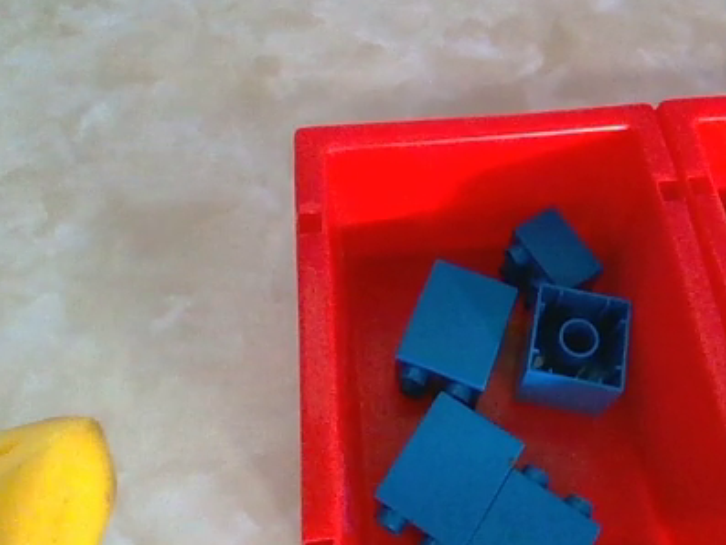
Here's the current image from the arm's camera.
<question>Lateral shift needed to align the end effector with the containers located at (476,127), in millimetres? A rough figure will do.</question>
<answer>2 mm to the right</answer>
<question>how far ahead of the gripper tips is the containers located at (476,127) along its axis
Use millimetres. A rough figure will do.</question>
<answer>151 mm</answer>
